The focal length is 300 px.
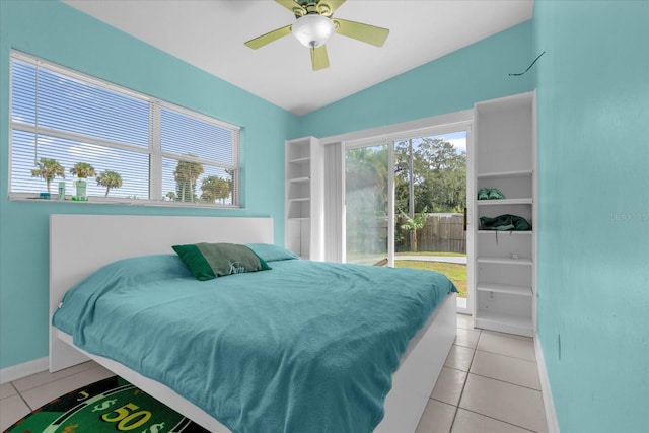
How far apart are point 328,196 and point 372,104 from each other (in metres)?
1.42

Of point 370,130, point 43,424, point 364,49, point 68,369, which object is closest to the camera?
point 43,424

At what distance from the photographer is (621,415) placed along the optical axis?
0.64 meters

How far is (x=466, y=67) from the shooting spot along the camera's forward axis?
130 inches

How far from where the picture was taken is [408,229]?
397cm

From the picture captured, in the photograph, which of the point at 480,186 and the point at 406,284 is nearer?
the point at 406,284

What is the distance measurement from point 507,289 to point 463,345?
0.77 metres

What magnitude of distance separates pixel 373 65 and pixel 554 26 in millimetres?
2111

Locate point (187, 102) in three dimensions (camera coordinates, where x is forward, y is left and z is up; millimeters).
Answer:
(3117, 1449, 1197)

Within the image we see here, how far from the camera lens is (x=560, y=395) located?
4.53 ft

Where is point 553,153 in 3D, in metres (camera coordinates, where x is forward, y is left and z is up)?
(1.76, -1.36, 0.37)

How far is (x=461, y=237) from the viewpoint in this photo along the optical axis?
3.63 m

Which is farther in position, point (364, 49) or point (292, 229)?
point (292, 229)

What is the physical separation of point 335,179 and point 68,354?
3.41 metres

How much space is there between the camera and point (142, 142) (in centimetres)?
287

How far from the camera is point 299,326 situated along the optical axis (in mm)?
1234

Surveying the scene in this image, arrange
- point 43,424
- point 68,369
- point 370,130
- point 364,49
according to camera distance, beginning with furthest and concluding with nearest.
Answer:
point 370,130
point 364,49
point 68,369
point 43,424

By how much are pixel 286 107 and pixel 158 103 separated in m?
1.84

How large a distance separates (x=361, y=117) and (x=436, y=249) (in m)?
2.05

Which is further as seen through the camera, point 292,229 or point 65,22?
point 292,229

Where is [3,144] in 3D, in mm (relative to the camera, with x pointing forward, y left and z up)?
(2010, 2182, 489)

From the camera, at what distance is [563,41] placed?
138 cm

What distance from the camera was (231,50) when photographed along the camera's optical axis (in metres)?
2.99
